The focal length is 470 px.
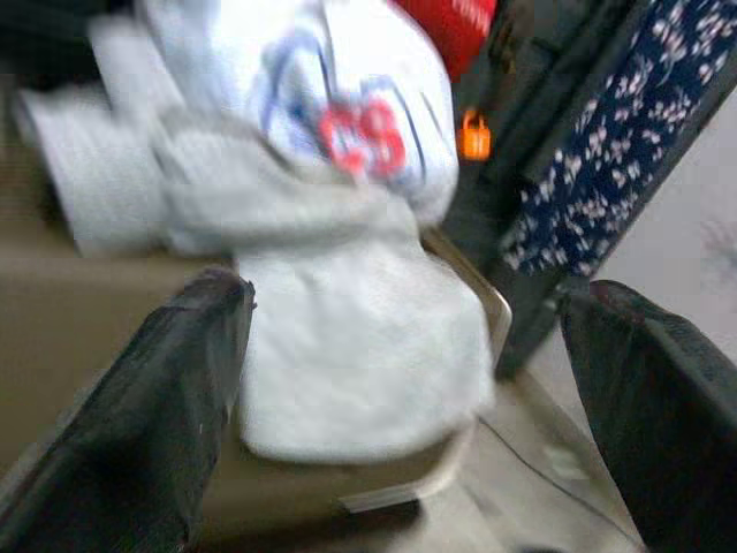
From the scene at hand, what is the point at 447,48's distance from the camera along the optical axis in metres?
0.496

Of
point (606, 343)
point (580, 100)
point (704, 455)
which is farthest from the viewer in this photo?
point (580, 100)

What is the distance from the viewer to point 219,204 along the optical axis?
25.0cm

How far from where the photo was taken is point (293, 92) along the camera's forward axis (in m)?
0.362

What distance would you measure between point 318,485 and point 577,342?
11.90 inches

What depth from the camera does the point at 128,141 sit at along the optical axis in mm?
236

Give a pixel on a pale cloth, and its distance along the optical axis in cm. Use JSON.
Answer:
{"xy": [358, 347], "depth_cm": 29.5}

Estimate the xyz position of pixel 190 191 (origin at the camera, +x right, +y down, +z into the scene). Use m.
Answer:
(-0.091, -0.043, 0.241)

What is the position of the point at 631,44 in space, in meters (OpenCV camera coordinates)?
(0.484, -0.420, 0.844)

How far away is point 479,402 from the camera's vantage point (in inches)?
13.39

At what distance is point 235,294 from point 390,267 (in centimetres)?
23.5

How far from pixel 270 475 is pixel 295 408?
73 millimetres

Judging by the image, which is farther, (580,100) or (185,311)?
(580,100)

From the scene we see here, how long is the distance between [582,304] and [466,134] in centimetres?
80.9

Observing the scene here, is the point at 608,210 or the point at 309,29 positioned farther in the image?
the point at 608,210

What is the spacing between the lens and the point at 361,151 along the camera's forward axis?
38.2 cm

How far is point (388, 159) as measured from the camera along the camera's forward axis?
0.395 metres

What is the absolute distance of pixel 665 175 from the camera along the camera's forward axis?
47.24 inches

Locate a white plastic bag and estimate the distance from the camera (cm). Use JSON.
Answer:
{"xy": [347, 104], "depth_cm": 37.2}
